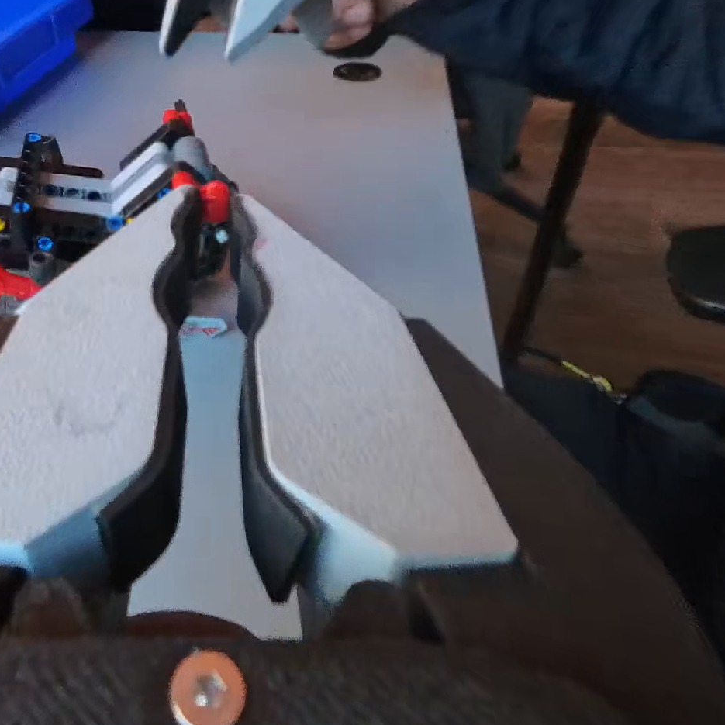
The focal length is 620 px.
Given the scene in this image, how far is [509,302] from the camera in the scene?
1327 mm

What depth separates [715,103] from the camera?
1.193 feet

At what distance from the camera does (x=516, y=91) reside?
0.998 meters

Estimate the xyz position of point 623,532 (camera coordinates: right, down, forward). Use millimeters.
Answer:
(25, 16, 78)

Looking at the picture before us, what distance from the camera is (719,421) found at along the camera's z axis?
1.273 feet

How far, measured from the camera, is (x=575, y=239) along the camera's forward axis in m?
1.482

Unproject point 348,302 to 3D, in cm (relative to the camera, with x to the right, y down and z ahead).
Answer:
(-0.3, -1.1, 10.1)

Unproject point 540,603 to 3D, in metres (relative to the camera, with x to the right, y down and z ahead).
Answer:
(0.015, 0.022, 0.070)

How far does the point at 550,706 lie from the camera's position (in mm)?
60

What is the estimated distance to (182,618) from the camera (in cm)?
18.6

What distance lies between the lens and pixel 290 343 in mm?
91

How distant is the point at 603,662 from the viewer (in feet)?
0.221
